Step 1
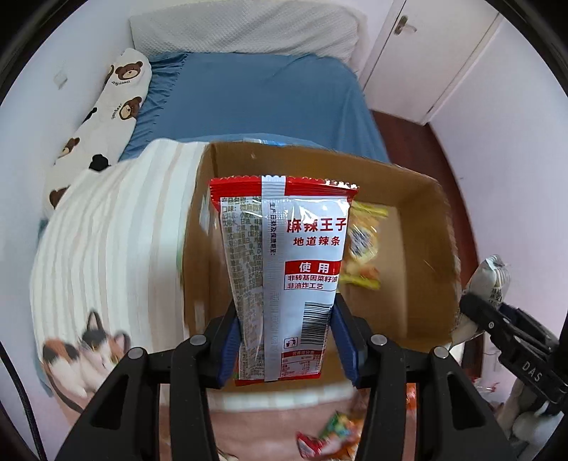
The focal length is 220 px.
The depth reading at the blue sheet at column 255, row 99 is 33.5 inches.
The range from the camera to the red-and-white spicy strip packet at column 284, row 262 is 3.3 inches.
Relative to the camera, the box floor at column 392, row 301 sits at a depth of 12.1 inches.
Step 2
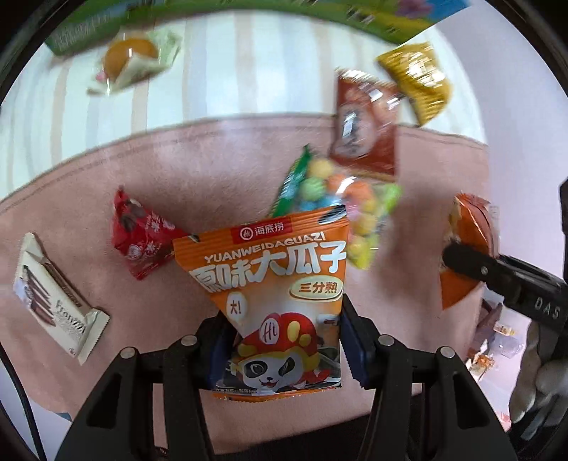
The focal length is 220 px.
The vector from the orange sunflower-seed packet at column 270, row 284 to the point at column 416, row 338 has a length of 10.2 inches.
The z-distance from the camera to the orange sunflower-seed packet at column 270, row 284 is 3.3 inches.
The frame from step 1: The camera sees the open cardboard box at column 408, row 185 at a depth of 10.9 inches.
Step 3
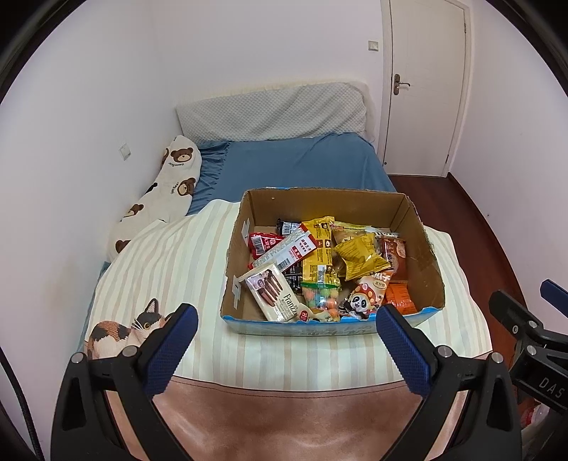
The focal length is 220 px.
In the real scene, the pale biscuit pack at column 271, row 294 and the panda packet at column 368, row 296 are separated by 6.3 inches, point to point.
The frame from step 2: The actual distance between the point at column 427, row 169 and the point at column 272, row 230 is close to 8.0 inches.
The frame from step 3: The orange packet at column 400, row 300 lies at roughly 12.8 inches from the camera.
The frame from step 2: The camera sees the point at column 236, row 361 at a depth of 3.4 inches.
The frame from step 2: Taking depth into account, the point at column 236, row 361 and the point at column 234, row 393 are 0.8 inches apart.
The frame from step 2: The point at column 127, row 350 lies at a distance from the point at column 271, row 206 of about 5.5 inches.
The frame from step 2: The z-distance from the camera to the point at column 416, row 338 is 8.8 inches.
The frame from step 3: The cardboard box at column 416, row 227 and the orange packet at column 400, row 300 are 5.7 inches apart.
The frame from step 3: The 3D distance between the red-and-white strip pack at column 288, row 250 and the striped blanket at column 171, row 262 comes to 9.9 inches.
